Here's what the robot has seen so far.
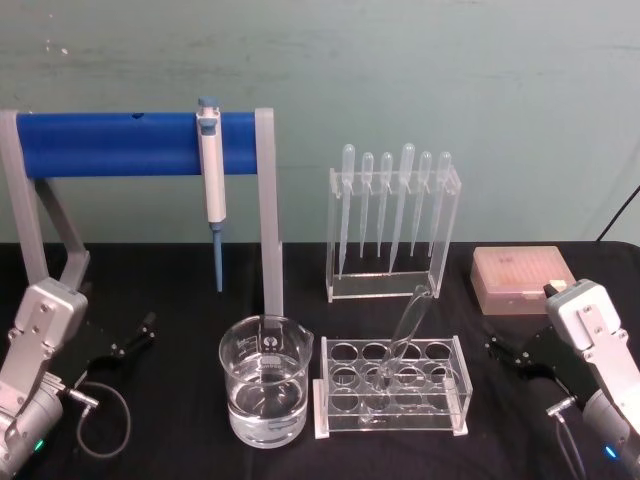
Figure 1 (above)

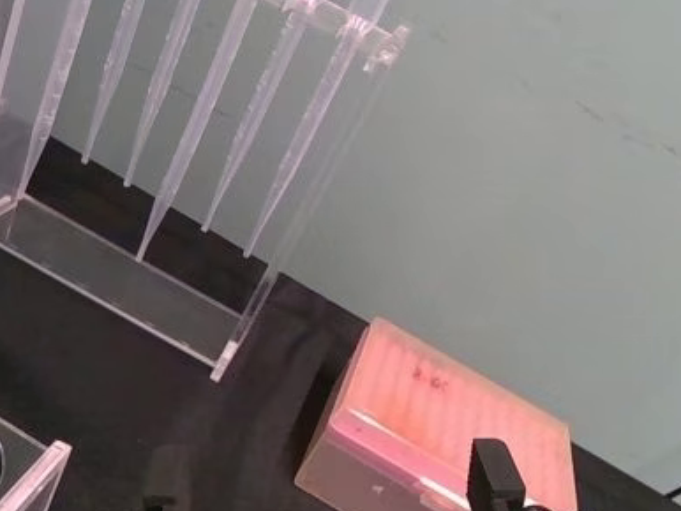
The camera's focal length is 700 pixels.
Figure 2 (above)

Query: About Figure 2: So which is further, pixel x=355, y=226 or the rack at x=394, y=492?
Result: pixel x=355, y=226
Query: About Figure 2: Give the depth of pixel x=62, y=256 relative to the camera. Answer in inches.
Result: 14.1
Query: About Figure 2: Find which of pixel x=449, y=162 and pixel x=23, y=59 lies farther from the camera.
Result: pixel x=449, y=162
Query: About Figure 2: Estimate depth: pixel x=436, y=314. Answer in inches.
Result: 31.3
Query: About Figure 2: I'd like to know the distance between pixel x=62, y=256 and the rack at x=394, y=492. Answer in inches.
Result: 8.1
